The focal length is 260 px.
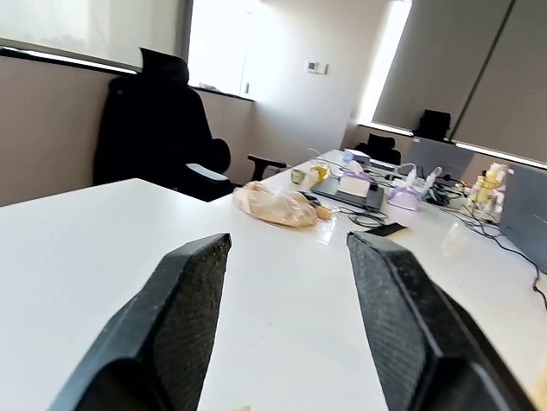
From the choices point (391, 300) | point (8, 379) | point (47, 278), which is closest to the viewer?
point (391, 300)

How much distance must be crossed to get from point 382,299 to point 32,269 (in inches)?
16.25

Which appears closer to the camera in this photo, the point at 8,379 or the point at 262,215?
the point at 8,379

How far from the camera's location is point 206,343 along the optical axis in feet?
0.247

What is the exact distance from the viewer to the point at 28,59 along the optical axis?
924mm

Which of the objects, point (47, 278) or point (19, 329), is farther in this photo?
point (47, 278)

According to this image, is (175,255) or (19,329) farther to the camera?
(19,329)

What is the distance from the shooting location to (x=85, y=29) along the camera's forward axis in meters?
1.179

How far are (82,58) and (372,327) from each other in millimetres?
1551

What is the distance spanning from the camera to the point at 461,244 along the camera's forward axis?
2.293 ft

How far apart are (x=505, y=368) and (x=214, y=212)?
1.798 feet

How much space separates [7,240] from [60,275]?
0.376 ft

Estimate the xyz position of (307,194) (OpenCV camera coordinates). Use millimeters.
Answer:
(104, -34, 802)

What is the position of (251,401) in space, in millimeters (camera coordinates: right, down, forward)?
(-19, 175, 226)

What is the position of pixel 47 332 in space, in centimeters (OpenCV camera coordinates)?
(-21.8, 12.3, 25.2)

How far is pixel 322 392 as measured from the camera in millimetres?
244

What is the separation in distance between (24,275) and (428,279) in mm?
418

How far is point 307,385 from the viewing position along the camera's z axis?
0.248m

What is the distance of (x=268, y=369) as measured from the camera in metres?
0.256

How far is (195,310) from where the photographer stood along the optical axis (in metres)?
0.069

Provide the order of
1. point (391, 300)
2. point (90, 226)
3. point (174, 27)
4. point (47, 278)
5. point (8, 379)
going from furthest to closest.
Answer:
point (174, 27)
point (90, 226)
point (47, 278)
point (8, 379)
point (391, 300)

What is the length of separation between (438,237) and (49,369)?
0.811m

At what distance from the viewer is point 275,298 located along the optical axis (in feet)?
1.166
